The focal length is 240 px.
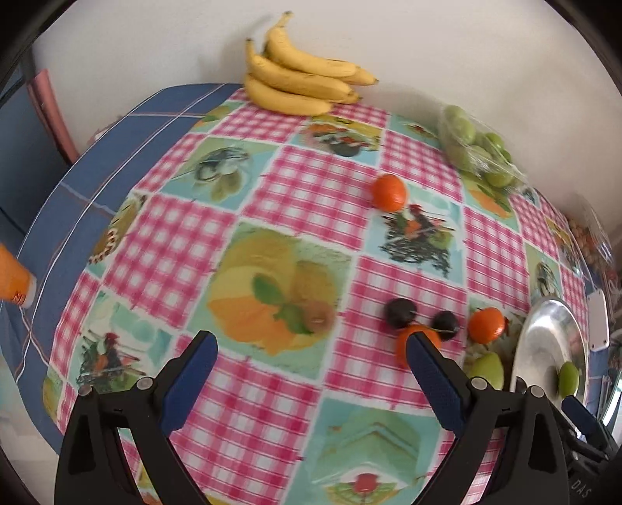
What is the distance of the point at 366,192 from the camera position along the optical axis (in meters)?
0.254

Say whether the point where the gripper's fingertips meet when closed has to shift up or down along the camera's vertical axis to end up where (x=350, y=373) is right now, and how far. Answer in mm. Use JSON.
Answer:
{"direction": "down", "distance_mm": 48}

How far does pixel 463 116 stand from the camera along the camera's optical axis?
25.9 cm

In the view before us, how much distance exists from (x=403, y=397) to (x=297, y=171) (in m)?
0.255

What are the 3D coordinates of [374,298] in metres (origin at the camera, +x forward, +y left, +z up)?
(0.201, -0.056, -0.027)

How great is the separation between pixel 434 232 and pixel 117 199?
39.8cm

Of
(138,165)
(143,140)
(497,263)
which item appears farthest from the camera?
(143,140)

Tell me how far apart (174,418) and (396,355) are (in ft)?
0.516

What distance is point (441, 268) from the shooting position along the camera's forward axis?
0.720 feet

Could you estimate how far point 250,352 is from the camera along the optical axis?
0.174 metres

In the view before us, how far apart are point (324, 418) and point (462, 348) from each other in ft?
0.467

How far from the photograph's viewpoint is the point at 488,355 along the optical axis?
0.159 metres

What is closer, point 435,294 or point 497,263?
point 435,294

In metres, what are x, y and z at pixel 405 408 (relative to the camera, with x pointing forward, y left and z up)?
(0.160, -0.079, -0.116)

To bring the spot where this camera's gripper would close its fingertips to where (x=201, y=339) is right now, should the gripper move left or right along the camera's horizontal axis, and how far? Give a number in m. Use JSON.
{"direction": "left", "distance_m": 0.047}

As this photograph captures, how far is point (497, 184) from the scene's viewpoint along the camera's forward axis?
0.933 ft

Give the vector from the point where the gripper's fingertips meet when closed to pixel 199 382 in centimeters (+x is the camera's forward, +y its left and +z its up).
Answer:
(-4.6, 4.6, -1.4)

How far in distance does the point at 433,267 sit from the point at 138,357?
0.292 metres

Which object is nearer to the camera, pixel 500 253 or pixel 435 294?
pixel 435 294

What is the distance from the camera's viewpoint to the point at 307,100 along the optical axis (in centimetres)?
29.8

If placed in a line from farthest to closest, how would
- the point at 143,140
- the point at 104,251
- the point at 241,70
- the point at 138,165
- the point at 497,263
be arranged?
the point at 241,70 → the point at 143,140 → the point at 138,165 → the point at 497,263 → the point at 104,251

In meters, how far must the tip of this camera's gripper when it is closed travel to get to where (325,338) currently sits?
0.059

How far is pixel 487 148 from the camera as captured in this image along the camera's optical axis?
0.891 ft

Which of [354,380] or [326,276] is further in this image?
[326,276]

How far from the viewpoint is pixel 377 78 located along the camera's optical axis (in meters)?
0.315

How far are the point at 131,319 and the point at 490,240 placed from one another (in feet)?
1.351

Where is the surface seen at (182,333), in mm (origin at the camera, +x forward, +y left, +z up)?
(174, 107, -56)
